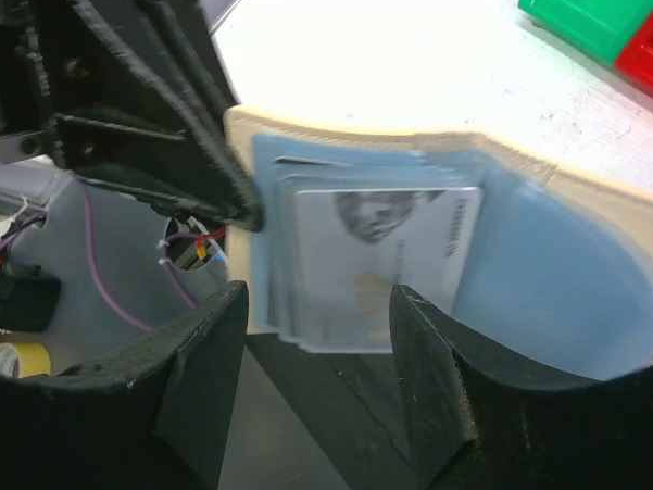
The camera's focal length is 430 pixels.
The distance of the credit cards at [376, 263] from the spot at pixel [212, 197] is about six centimetres.
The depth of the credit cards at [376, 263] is fourteen centimetres.
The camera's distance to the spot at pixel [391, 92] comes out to fifty-two centimetres.
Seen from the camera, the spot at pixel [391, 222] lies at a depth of thirteen centimetres.
